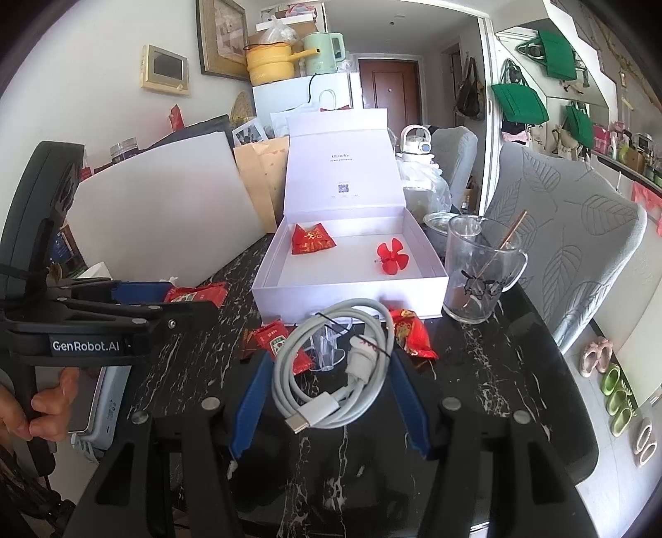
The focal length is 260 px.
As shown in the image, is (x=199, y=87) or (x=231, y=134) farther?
(x=199, y=87)

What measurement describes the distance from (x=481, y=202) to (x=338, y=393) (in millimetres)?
2301

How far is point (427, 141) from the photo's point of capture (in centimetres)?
58.1

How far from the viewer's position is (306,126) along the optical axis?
48.8cm

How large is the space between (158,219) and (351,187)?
13.44 inches

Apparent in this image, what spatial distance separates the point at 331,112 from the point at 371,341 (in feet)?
1.736

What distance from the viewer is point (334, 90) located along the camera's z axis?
0.917 metres

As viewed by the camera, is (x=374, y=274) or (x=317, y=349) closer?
(x=317, y=349)

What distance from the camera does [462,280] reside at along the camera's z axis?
242 millimetres

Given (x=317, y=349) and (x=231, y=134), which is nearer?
(x=317, y=349)

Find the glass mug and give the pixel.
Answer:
[476,273]

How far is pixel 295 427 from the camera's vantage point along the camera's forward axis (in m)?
0.092

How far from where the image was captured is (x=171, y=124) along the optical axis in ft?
1.752

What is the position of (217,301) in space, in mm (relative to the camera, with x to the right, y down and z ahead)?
(-77, 11, 161)

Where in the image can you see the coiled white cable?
(331, 364)

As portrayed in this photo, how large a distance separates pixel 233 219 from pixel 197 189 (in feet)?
0.312

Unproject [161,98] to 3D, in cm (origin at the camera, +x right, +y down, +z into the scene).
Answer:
(-48.5, -54.4, 46.0)

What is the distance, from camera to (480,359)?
23.4 centimetres

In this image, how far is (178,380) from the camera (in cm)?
24.8
